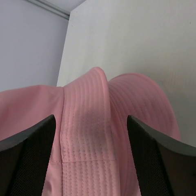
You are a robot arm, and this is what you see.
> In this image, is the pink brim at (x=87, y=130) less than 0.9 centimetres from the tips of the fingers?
no
